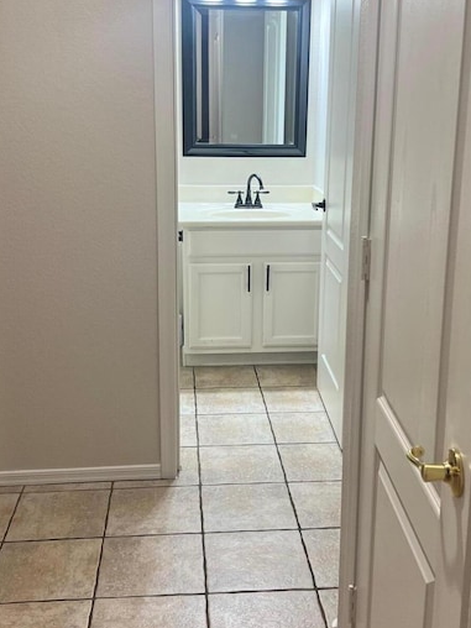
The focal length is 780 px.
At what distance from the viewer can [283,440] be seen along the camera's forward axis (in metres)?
3.44

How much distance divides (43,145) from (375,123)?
4.79 feet

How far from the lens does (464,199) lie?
1.10 m

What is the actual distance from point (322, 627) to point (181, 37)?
3169 millimetres

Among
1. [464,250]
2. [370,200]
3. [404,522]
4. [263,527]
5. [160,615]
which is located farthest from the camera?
[263,527]

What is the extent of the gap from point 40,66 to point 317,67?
210 cm

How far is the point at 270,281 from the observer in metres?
4.09

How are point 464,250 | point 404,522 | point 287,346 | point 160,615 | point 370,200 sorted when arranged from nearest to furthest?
point 464,250, point 404,522, point 370,200, point 160,615, point 287,346

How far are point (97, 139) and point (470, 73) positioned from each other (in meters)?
1.88

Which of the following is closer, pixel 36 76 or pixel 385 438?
pixel 385 438

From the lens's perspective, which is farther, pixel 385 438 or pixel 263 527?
pixel 263 527

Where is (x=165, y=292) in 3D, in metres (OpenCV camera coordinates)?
(-0.26, -0.08, 2.90)

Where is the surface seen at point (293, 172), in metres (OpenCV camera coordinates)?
(0.34, -0.82, 4.50)

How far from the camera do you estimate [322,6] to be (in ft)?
13.9

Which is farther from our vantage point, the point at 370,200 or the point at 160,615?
the point at 160,615

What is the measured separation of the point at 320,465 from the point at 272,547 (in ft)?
2.08

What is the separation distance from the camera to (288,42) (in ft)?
14.1

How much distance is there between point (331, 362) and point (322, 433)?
324 millimetres

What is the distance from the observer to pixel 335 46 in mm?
3414

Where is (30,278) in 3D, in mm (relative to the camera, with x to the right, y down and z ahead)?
(-748, -130, 2862)

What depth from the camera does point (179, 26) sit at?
13.9ft

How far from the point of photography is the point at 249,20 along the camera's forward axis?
13.9ft

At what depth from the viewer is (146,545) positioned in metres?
2.65
